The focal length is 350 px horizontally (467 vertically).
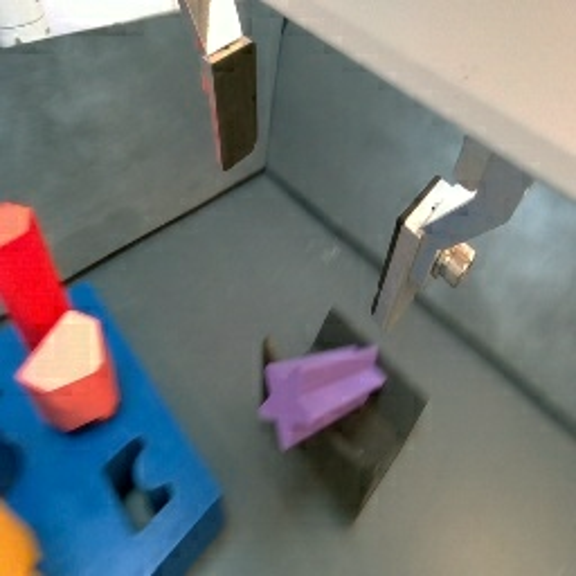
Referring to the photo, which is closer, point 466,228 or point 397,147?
point 466,228

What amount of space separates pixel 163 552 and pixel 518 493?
1.021ft

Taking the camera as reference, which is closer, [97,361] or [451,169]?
[97,361]

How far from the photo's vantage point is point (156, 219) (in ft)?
1.590

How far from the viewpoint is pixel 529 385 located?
1.247 feet

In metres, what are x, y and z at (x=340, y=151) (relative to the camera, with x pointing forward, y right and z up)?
(0.523, 0.089, 0.154)

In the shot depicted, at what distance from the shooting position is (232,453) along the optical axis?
0.327 m

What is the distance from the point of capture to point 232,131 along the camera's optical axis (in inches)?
5.46

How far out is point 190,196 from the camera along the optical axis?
1.682 feet

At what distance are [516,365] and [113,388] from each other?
409 mm

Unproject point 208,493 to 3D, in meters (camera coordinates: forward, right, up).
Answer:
(0.257, -0.054, -0.112)

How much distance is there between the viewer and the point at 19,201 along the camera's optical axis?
399 mm

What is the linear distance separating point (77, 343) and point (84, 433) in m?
0.058

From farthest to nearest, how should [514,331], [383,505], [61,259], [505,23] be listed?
1. [61,259]
2. [514,331]
3. [383,505]
4. [505,23]

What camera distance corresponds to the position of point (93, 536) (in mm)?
237

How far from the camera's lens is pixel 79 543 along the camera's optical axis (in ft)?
0.768

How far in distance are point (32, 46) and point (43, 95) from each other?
4.3cm

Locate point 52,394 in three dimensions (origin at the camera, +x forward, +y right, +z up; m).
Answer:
(0.240, -0.157, -0.054)

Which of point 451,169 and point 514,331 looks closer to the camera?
point 514,331

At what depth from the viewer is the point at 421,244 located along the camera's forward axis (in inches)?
4.27

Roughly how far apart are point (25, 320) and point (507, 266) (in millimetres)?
482

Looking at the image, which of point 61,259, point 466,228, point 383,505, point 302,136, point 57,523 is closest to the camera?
point 466,228

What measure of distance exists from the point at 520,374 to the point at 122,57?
0.569 m
